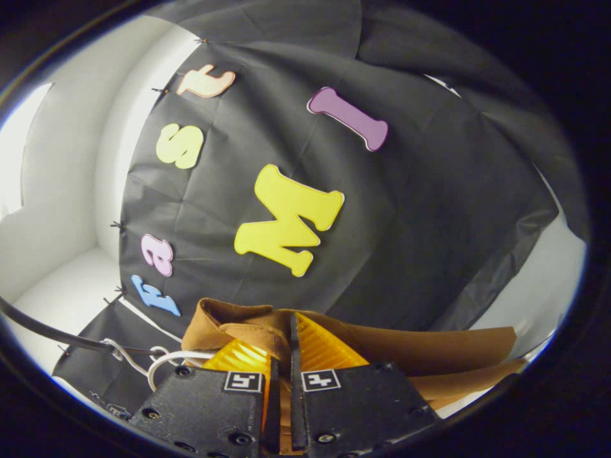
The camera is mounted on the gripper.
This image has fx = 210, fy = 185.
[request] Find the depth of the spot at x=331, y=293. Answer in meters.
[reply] 0.702
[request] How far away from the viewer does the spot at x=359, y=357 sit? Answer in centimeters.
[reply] 8.1
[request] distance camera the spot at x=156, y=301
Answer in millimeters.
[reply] 796
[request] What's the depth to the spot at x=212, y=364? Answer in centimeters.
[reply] 7.3
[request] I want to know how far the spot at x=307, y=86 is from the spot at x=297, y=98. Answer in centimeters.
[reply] 7.3
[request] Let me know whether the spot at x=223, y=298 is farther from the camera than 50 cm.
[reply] yes
